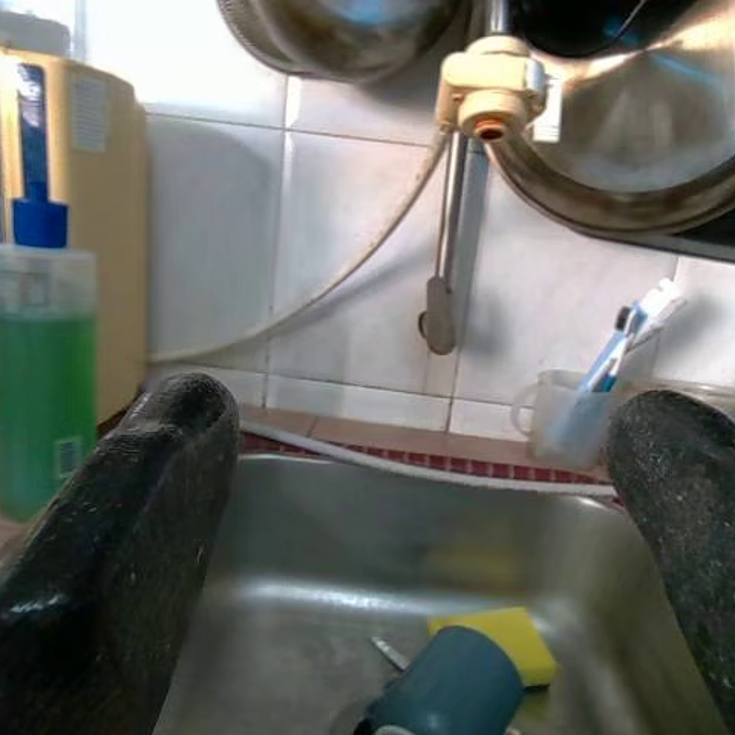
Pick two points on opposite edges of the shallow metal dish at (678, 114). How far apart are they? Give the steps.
Real span ≈ 15.2 cm
Edge pixels: (653, 36), (711, 218)
Span in the image = √((711 − 653)² + (218 − 36)²) = 191 px
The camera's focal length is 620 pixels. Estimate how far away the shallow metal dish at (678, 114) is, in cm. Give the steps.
Distance from the camera = focal length × real span ÷ span in the image = 620 × 15.2 ÷ 191 = 49.3 cm
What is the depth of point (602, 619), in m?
0.530
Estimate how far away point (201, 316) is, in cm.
61.7
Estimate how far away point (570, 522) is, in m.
0.549
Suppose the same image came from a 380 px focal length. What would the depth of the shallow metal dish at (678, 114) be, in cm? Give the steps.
Distance from the camera = focal length × real span ÷ span in the image = 380 × 15.2 ÷ 191 = 30.2 cm
